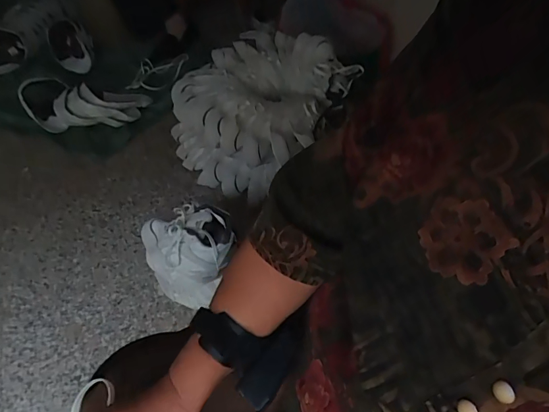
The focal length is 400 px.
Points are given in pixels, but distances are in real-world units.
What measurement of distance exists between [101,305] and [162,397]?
0.654m

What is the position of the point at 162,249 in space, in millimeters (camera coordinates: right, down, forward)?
(-222, 85, 792)

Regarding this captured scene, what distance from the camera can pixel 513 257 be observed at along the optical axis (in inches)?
8.15

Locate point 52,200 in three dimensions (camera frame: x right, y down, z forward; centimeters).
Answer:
(-62.2, -1.6, 112.0)

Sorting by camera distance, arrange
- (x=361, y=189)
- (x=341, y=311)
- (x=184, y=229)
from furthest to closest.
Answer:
(x=184, y=229), (x=341, y=311), (x=361, y=189)

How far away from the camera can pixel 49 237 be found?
103.6 cm

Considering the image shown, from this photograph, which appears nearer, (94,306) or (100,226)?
(94,306)

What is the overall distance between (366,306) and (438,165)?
0.094 m

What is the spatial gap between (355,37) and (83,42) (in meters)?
1.113

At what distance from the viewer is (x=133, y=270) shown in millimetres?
973

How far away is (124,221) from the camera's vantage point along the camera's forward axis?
1.050m

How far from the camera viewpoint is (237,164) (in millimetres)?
967

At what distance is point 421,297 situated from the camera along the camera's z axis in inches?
9.35

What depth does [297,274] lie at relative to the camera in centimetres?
35.5

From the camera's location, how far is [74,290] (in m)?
0.946

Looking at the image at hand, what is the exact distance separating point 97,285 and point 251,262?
72.1 cm

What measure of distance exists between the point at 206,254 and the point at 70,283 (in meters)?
0.436

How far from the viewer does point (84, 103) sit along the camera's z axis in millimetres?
1196

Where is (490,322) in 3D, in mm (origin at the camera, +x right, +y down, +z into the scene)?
(118, 64, 219)

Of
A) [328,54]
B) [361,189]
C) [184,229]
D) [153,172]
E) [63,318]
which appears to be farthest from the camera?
[153,172]

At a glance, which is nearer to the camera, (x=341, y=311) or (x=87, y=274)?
(x=341, y=311)

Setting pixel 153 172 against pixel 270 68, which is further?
pixel 153 172

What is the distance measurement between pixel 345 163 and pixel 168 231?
0.548 metres
